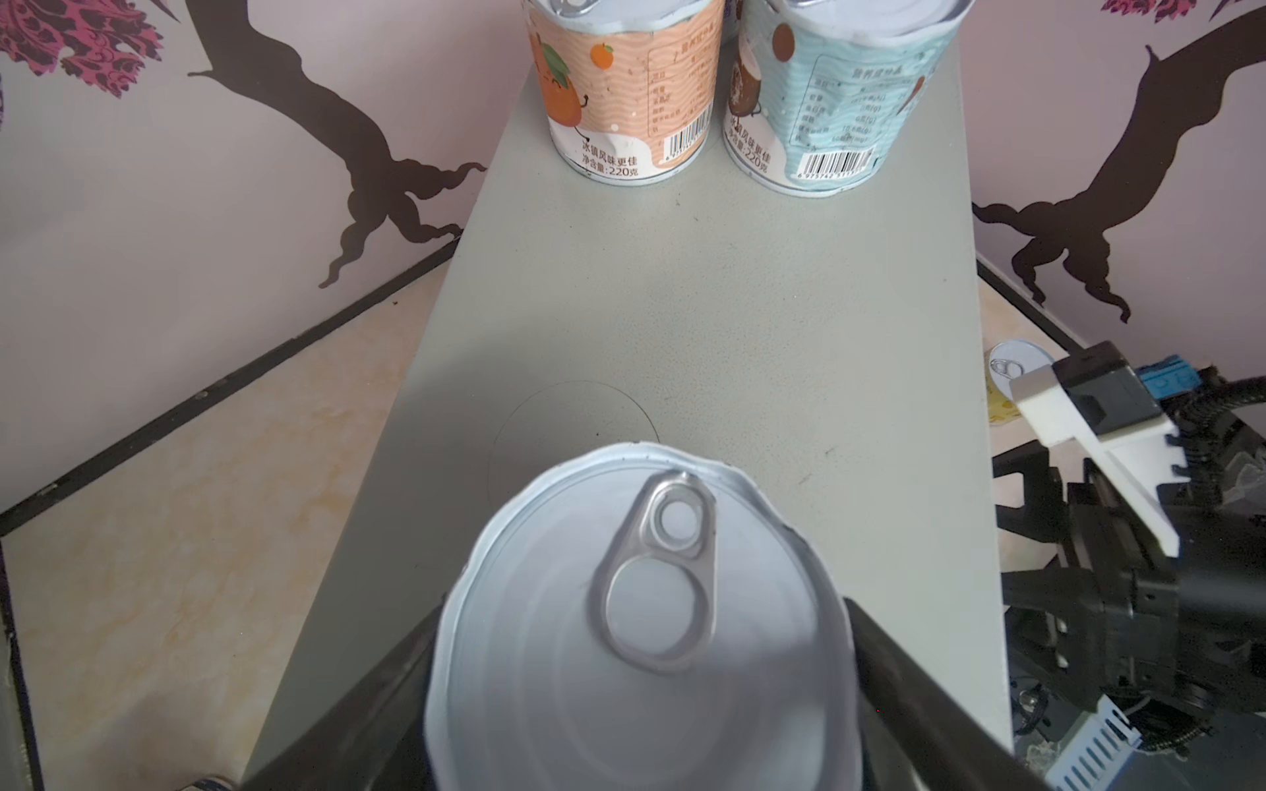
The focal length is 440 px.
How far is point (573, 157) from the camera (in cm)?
19.5
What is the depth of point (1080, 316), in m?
0.580
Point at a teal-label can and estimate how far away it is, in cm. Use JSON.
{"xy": [835, 103], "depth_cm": 15.6}
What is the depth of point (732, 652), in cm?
7.7
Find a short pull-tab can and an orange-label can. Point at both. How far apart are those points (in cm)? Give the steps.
Short pull-tab can: pixel (637, 683), depth ≈ 7.5 cm
Orange-label can: pixel (631, 90), depth ≈ 15.7 cm
Offset in the image plane ≈ 14.3 cm
Depth offset = 15.7 − 7.5 = 8.2 cm
Total distance = √(offset in the image plane² + depth offset²) = √(14.3² + 8.2²) = 16.5 cm
